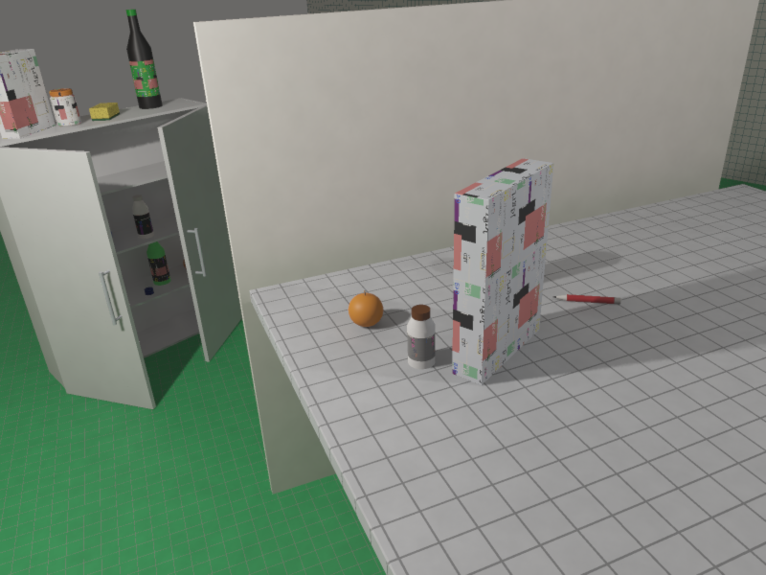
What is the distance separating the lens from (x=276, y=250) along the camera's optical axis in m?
1.353

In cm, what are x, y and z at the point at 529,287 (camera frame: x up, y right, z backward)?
(0.1, 23.8, -101.0)

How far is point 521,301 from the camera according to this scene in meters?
0.997

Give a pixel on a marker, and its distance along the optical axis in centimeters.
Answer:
(590, 299), 116.7 centimeters

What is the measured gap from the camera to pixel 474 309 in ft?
2.981

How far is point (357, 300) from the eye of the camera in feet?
3.623

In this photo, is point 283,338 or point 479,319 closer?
point 479,319

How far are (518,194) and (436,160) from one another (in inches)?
21.86

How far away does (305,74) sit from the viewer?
1223 millimetres

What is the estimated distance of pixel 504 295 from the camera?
3.080ft

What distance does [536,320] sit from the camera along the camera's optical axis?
1.072 m

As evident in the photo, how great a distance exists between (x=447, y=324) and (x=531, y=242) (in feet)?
0.775

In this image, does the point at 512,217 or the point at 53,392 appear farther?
the point at 53,392

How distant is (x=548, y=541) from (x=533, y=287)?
436mm

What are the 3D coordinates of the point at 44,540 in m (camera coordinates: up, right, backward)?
(-0.620, -0.832, -1.532)

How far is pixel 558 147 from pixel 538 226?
0.641 meters

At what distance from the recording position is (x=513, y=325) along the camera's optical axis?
39.28 inches

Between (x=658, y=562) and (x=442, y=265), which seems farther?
(x=442, y=265)
